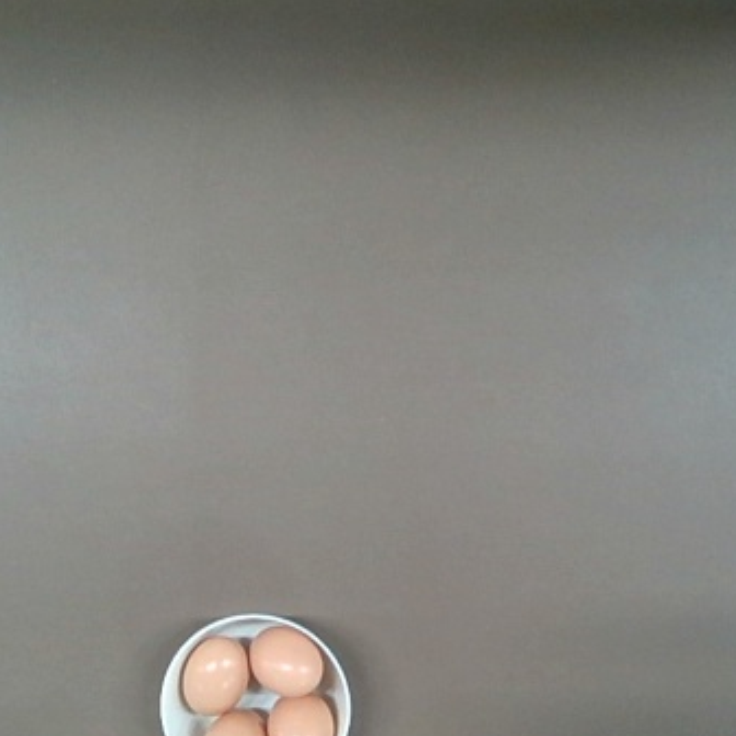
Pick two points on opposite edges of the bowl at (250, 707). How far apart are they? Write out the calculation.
Actual size ≈ 12.0 cm
Edge pixels: (161, 707), (349, 707)
Apparent size = 349 - 161 = 188 px
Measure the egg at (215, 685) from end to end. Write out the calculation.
Actual size ≈ 4.6 cm
Edge pixels: (215, 638), (215, 713)
Apparent size = 713 - 638 = 75 px
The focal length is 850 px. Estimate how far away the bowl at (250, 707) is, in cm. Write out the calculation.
Distance from the camera = focal length · actual size / apparent size = 850 · 12.0 / 188 = 54.3 cm
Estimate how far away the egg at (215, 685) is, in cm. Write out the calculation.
Distance from the camera = focal length · actual size / apparent size = 850 · 4.6 / 75 = 52.1 cm
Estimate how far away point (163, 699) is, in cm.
53.7
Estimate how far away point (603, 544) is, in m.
0.559
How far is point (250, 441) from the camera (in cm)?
56.3
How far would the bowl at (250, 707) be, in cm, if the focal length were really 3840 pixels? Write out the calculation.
Distance from the camera = focal length · actual size / apparent size = 3840 · 12.0 / 188 = 245.1 cm
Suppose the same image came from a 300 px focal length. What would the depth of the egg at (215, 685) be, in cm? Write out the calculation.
Distance from the camera = focal length · actual size / apparent size = 300 · 4.6 / 75 = 18.4 cm
